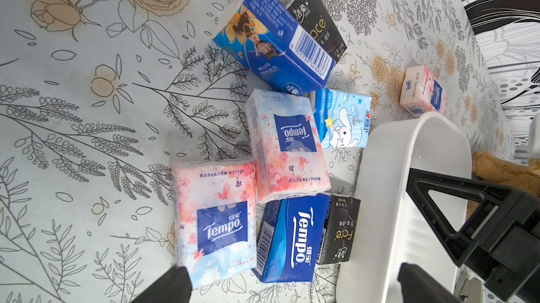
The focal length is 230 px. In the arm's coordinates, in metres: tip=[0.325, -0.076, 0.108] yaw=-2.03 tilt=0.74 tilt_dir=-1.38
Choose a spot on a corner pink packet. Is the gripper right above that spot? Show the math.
Corner pink packet: at (215, 188)
Going straight down, the gripper lands at: (229, 224)
Error right in the picture ≈ -0.009 m
Error up in the picture ≈ 0.022 m
Picture right, in the arm's axes = (cos(yaw), sin(yaw)) = (cos(-2.03), sin(-2.03)) = (-0.443, -0.896)
Picture up, in the arm's axes = (-sin(yaw), cos(yaw)) = (0.896, -0.443)
Move = error right · picture right + error up · picture up = -0.009 · (-0.443, -0.896) + 0.022 · (0.896, -0.443) = (0.024, -0.002) m
Target = tip + move = (0.325, -0.076) + (0.024, -0.002) = (0.349, -0.078) m
Length of the move = √(0.024² + (-0.002)²) = 0.024 m
Lined up (within 0.02 m)? 0.024 ≥ 0.02, so no
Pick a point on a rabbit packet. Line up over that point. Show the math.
Rabbit packet: at (343, 115)
Going straight down, the gripper lands at: (229, 224)
Error right in the picture ≈ 0.109 m
Error up in the picture ≈ 0.072 m
Picture right, in the arm's axes = (cos(yaw), sin(yaw)) = (cos(-2.03), sin(-2.03)) = (-0.443, -0.896)
Picture up, in the arm's axes = (-sin(yaw), cos(yaw)) = (0.896, -0.443)
Move = error right · picture right + error up · picture up = 0.109 · (-0.443, -0.896) + 0.072 · (0.896, -0.443) = (0.016, -0.130) m
Target = tip + move = (0.325, -0.076) + (0.016, -0.130) = (0.341, -0.206) m
Length of the move = √(0.016² + (-0.130)²) = 0.131 m
Already lined up (within 0.02 m)? 0.131 ≥ 0.02, so no
